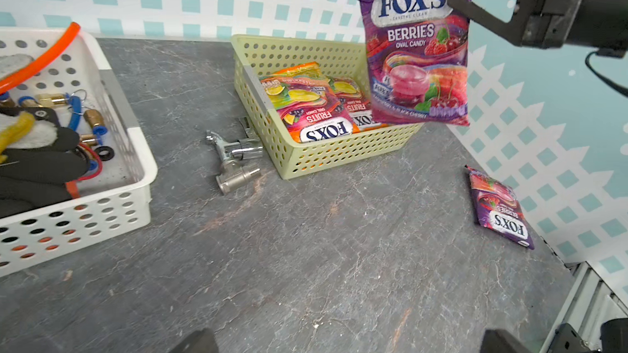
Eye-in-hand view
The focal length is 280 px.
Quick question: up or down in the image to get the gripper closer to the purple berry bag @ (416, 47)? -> up
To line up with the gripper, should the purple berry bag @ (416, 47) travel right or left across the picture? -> left
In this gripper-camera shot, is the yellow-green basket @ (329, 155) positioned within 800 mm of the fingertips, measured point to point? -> yes
